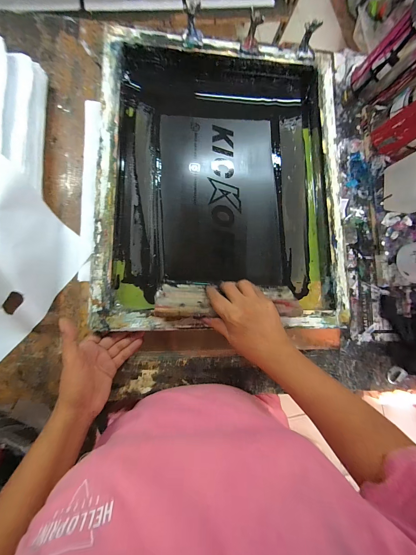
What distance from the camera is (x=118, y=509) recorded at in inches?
8.31

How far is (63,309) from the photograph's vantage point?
420mm

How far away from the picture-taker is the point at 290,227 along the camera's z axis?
48.8 centimetres

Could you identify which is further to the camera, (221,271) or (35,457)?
(221,271)

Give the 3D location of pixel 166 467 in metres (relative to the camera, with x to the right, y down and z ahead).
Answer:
(-0.041, 0.179, 0.243)

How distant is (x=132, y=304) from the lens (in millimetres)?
426

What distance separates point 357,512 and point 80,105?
0.697 m

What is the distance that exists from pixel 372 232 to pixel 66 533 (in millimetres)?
623

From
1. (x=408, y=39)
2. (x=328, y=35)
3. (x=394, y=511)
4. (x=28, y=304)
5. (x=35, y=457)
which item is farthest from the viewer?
(x=328, y=35)

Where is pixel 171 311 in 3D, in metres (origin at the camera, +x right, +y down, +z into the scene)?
(-0.056, 0.048, 0.365)

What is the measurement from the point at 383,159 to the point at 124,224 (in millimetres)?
562

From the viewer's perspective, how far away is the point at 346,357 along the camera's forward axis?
0.492m

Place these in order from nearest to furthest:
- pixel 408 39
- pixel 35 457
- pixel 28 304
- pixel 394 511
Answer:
pixel 394 511 < pixel 35 457 < pixel 28 304 < pixel 408 39

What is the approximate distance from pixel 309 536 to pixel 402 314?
0.461m

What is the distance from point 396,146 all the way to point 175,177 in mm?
461

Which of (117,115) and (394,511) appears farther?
(117,115)

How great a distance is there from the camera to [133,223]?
1.433ft

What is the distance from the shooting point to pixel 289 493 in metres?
0.219

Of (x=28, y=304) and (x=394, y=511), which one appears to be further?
(x=28, y=304)

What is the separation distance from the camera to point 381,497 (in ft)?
0.928

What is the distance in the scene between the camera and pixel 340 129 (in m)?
0.524

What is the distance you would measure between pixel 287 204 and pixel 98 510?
1.687 ft

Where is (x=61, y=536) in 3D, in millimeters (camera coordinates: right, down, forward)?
(-116, 200, 200)
